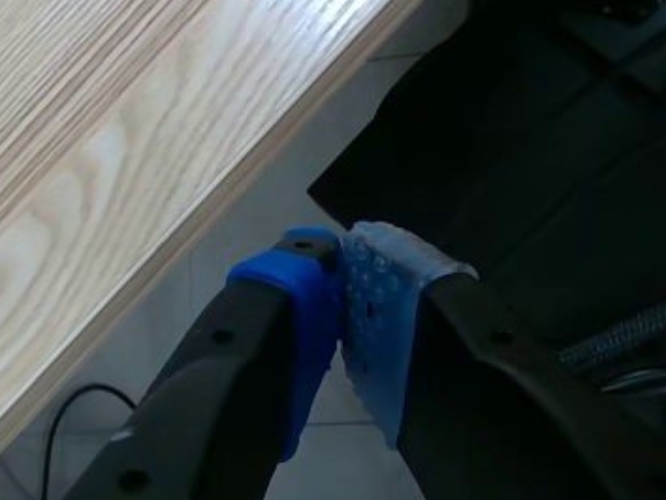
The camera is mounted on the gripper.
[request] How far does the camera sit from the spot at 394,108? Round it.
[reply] The spot at 394,108 sits 41 centimetres from the camera.
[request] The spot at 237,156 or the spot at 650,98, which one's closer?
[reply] From the camera's viewpoint, the closer of the spot at 650,98 and the spot at 237,156 is the spot at 237,156.
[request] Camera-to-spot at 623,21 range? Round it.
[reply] In camera coordinates, the spot at 623,21 has a depth of 39 centimetres.
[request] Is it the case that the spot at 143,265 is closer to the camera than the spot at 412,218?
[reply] Yes.
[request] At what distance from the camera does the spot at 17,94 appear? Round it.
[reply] Seen from the camera, the spot at 17,94 lies at a depth of 19 centimetres.
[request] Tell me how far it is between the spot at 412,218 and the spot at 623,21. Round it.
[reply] The estimated distance from the spot at 623,21 to the spot at 412,218 is 15 centimetres.
